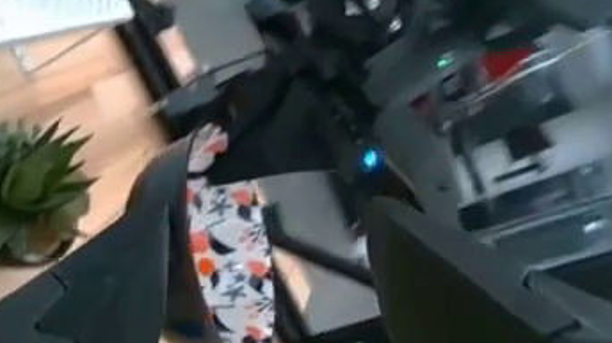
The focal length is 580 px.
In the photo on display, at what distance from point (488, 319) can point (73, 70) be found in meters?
0.644

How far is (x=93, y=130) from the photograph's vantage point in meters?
0.626

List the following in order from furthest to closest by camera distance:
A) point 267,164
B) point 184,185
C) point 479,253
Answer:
1. point 267,164
2. point 184,185
3. point 479,253

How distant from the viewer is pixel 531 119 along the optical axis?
4.142 meters

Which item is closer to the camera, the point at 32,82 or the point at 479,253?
the point at 479,253

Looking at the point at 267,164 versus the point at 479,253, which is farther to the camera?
the point at 267,164

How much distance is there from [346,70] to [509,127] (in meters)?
3.985

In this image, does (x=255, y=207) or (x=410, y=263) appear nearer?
(x=410, y=263)

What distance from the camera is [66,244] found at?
452 mm

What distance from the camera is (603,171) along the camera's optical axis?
4284 millimetres

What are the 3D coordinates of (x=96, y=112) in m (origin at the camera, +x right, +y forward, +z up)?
(-0.245, 0.645, 0.068)

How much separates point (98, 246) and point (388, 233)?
0.047 metres

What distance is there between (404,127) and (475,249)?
0.605ft

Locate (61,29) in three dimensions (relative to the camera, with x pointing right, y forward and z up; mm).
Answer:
(-187, 413, 109)

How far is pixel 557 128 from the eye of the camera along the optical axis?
422.3cm

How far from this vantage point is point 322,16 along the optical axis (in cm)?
27.5

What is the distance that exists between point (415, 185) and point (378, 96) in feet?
0.172

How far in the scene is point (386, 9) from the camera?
272 mm

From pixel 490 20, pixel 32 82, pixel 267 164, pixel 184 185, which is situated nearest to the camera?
pixel 184 185

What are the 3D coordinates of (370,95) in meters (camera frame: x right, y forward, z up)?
(0.031, 0.288, 0.038)

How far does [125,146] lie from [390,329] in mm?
622

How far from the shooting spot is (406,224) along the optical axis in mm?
97

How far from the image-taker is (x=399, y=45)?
0.289 meters
